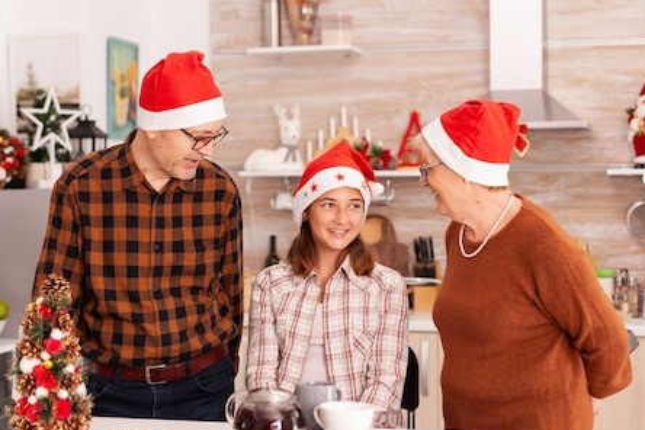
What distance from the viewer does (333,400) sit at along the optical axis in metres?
2.36

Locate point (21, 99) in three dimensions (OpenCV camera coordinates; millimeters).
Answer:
(-1199, -459, 4818)

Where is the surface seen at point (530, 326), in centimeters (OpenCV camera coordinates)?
(44, 23, 256)

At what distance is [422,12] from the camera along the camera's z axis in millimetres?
5256

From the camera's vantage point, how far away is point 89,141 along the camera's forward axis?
482 centimetres

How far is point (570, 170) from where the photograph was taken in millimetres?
5120

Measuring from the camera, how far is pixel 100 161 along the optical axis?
9.69 feet

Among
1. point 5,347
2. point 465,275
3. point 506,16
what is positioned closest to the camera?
point 465,275

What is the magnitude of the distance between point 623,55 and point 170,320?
2844 mm

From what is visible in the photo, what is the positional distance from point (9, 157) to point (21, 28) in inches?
27.0

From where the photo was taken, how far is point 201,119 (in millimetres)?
2830

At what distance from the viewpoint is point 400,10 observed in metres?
5.28

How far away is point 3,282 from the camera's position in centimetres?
450

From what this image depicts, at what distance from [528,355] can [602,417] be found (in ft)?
7.03

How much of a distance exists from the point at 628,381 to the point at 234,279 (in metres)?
1.04

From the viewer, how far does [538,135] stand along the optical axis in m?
5.16

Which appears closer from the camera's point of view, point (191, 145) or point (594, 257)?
point (191, 145)

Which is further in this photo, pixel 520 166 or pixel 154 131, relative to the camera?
pixel 520 166

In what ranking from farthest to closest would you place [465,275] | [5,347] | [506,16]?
[506,16]
[5,347]
[465,275]

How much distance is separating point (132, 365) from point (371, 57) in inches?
107

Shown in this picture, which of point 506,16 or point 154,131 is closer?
point 154,131

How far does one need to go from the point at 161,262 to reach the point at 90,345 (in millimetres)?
264

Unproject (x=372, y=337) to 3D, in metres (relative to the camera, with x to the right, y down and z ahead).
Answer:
(0.12, 0.30, 2.92)
